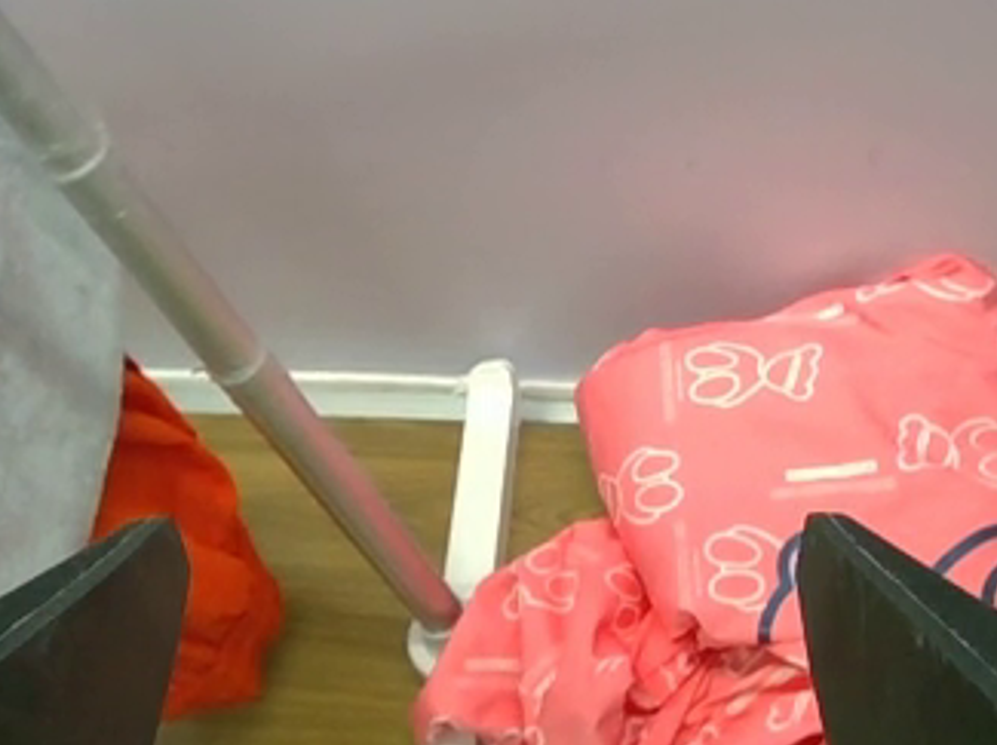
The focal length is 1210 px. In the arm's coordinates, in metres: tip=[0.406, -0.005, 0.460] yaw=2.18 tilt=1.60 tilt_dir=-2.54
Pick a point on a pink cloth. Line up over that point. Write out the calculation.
Pink cloth: pixel (624, 666)
Where the gripper would land: below the picture
Error right in the picture ≈ -0.053 m
Error up in the picture ≈ 0.190 m
Picture right, in the arm's axes = (cos(yaw), sin(yaw)) = (cos(2.18), sin(2.18)) = (-0.572, 0.820)
Picture up, in the arm's axes = (-sin(yaw), cos(yaw)) = (-0.820, -0.572)
Move = error right × picture right + error up × picture up = -0.053 × (-0.572, 0.820) + 0.190 × (-0.820, -0.572) = (-0.125, -0.152) m
Goal = tip + move = (0.406, -0.005) + (-0.125, -0.152) = (0.281, -0.157) m
Distance to move = √((-0.125)² + (-0.152)²) = 0.197 m
Lined up to begin with (within 0.02 m)? 0.197 ≥ 0.02, so no
